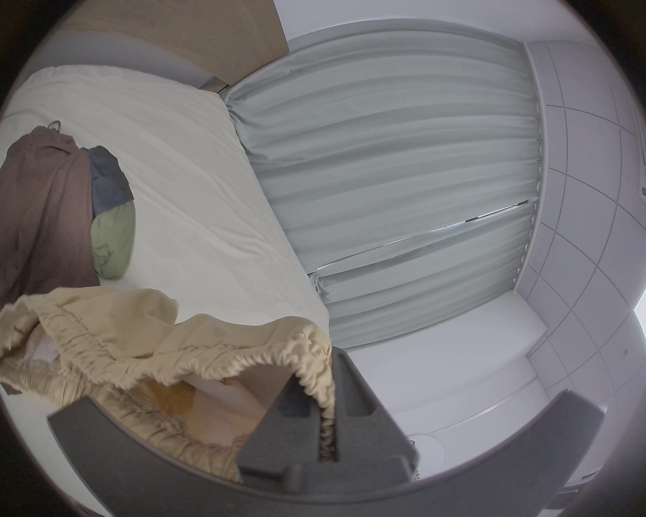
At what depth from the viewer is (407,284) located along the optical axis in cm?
153.8

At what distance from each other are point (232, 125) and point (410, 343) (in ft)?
8.74

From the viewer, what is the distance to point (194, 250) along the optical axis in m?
0.43

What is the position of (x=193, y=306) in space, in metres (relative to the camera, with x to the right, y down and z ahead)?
(-0.332, 0.122, 0.379)

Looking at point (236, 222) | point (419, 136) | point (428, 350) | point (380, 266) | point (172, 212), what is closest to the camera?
point (172, 212)

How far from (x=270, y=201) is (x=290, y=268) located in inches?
19.07

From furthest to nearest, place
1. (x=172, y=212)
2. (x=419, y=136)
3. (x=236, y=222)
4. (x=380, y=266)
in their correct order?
1. (x=380, y=266)
2. (x=419, y=136)
3. (x=236, y=222)
4. (x=172, y=212)

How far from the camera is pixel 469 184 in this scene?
40.68 inches

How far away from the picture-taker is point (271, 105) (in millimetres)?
787

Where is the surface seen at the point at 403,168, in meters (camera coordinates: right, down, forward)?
(0.525, -0.587, 0.995)

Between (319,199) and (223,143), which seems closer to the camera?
(223,143)

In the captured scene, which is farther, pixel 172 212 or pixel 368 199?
pixel 368 199

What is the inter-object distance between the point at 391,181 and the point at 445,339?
1952 mm

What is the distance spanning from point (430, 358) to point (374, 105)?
246.2cm

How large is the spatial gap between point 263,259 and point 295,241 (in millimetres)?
520

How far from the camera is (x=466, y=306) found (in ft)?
5.68

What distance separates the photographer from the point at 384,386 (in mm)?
1693

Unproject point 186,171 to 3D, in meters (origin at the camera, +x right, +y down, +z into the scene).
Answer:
(-0.444, -0.287, 0.443)

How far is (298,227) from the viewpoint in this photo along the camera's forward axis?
1.26 m

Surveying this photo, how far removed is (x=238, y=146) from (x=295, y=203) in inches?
20.10

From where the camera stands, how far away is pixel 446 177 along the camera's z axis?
100.4 cm

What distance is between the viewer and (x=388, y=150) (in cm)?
93.9

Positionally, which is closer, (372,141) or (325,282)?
(372,141)
